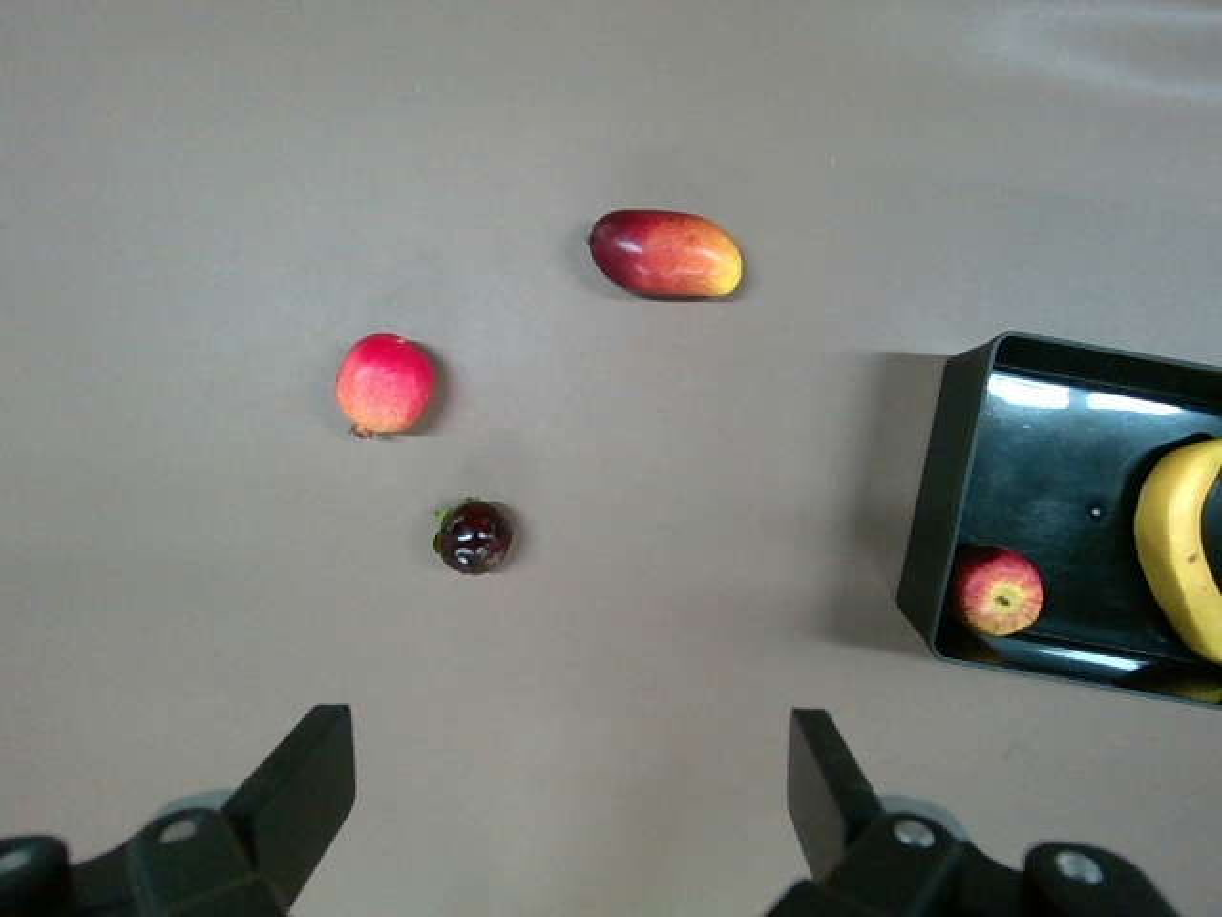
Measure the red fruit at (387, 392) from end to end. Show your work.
Real size ≈ 7.6 cm
Opposite edges: (364, 338), (404, 429)
Size in pixels = √((404 - 364)² + (429 - 338)²) = 99 px
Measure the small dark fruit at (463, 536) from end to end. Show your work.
Real size ≈ 6.1 cm
Opposite edges: (436, 536), (512, 536)
Size in pixels = 512 - 436 = 76 px
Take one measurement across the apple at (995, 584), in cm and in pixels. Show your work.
Real size ≈ 6.8 cm
Opposite edges: (995, 547), (995, 635)
Size in pixels = 635 - 547 = 88 px
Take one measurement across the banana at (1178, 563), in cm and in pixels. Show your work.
Real size ≈ 15.1 cm
Opposite edges: (1178, 447), (1178, 633)
Size in pixels = 633 - 447 = 186 px
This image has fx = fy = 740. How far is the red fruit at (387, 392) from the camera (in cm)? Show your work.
Depth = focal length × real size / size in pixels = 740 × 7.6 / 99 = 56.8 cm
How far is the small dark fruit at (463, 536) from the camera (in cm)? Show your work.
Depth = focal length × real size / size in pixels = 740 × 6.1 / 76 = 59.4 cm
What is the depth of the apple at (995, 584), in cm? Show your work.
Depth = focal length × real size / size in pixels = 740 × 6.8 / 88 = 57.2 cm
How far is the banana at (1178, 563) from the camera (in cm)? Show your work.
Depth = focal length × real size / size in pixels = 740 × 15.1 / 186 = 60.1 cm
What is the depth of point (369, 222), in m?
0.62
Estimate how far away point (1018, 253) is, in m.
0.61
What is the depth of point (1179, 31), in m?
0.59
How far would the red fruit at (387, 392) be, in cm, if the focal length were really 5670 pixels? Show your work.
Depth = focal length × real size / size in pixels = 5670 × 7.6 / 99 = 435.3 cm
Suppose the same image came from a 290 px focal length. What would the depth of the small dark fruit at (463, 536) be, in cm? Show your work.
Depth = focal length × real size / size in pixels = 290 × 6.1 / 76 = 23.3 cm
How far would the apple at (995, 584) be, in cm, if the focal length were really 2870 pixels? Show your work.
Depth = focal length × real size / size in pixels = 2870 × 6.8 / 88 = 221.8 cm
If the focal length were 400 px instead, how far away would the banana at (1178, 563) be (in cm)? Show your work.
Depth = focal length × real size / size in pixels = 400 × 15.1 / 186 = 32.5 cm
